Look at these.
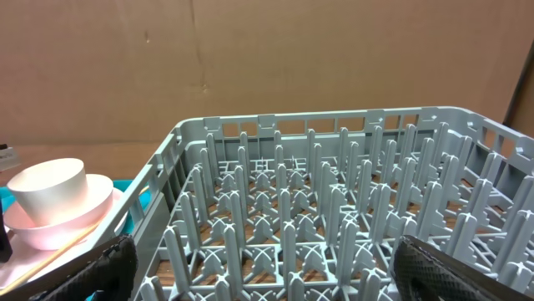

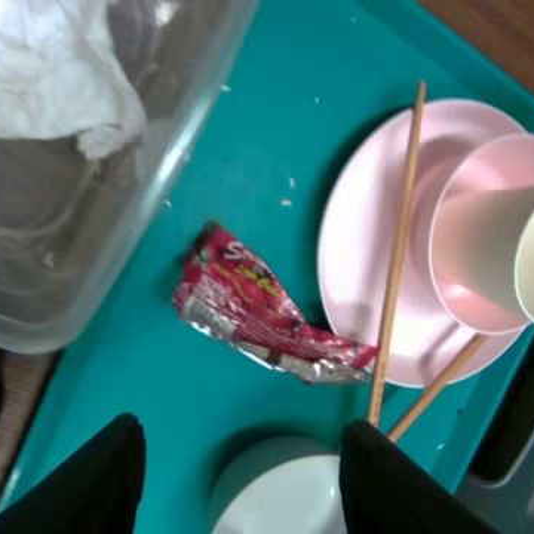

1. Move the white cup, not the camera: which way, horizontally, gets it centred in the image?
left
